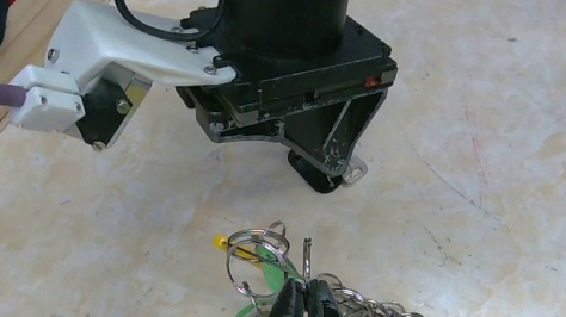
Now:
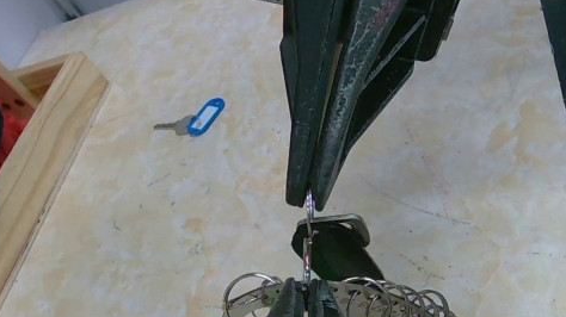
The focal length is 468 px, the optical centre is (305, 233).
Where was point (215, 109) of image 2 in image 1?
hidden
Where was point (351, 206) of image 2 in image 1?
[389, 164]
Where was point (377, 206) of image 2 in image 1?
[415, 173]
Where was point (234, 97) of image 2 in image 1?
hidden
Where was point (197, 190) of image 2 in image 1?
hidden
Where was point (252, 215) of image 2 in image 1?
hidden
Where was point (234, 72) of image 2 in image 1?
out of view
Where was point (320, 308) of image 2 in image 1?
on the gripper
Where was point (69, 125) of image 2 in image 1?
out of view
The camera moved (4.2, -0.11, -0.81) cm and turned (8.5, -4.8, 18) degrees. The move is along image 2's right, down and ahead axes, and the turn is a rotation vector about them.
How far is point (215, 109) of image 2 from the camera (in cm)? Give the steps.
Match in image 1: hidden, so can't triangulate
Depth ≈ 44.8 cm
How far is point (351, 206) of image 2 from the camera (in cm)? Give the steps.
Match in image 1: (389, 164)
Lens distortion: small
With the camera's turn undone = (389, 164) rotated by (-8.5, 4.8, -18) degrees = (413, 204)
Parallax in x = 413 − 351 = 62 px
Pixels from centre = 413 − 305 = 108 px
Depth = (focal length × move right − pixels from centre × move ahead) / parallax = (468 × 4.2 − 108 × (-0.81)) / 62 = (1965.6 − (-87.48)) / 62 = 2053.08 / 62 = 33.1 cm
